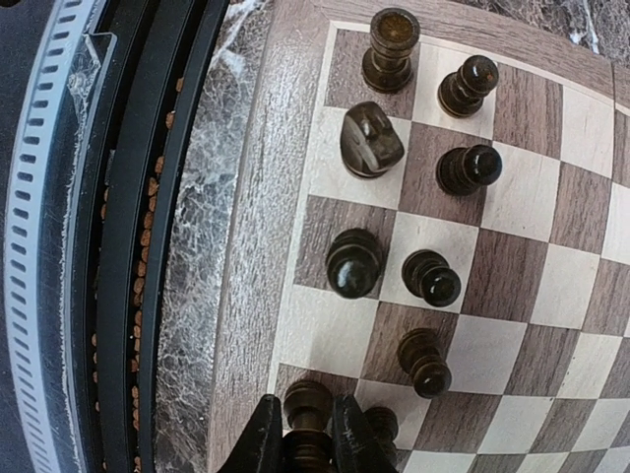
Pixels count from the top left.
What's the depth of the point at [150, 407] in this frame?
around 15.6 cm

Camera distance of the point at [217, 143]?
around 13.7 cm

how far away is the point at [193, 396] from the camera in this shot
around 15.1 cm

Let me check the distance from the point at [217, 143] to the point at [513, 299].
around 13.3 cm

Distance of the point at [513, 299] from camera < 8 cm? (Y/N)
N

